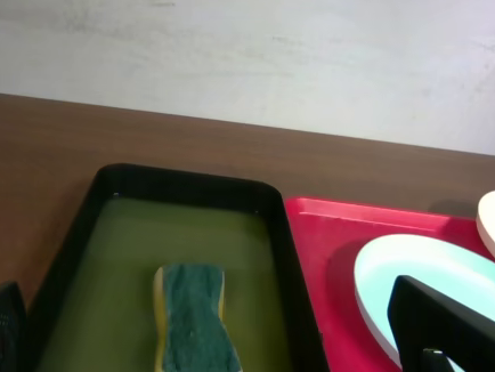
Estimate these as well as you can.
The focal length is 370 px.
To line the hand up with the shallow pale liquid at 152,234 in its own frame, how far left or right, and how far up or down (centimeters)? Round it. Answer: In the end effector's frame, pointing the fingers straight at the shallow pale liquid at 152,234 calls for a shift of 6 centimetres left and 14 centimetres down.
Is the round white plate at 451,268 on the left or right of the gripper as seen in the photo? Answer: The round white plate at 451,268? right.
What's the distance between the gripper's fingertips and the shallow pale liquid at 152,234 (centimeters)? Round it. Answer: The fingertips are 27 centimetres from the shallow pale liquid at 152,234.
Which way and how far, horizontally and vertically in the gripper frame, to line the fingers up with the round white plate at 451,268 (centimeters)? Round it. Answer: The in-plane displacement from the gripper axis to the round white plate at 451,268 amounts to 24 centimetres right and 18 centimetres down.
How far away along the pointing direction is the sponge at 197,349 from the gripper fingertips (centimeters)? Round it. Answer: 9 centimetres ahead.
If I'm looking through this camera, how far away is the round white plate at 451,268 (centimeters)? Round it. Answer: The depth is 37 centimetres.
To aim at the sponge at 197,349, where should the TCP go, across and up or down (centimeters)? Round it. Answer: 1 centimetre to the left and 13 centimetres down, roughly.
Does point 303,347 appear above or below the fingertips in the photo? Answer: In the photo, point 303,347 is below the fingertips.
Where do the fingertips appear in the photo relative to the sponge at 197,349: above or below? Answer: In the photo, the fingertips are above the sponge at 197,349.
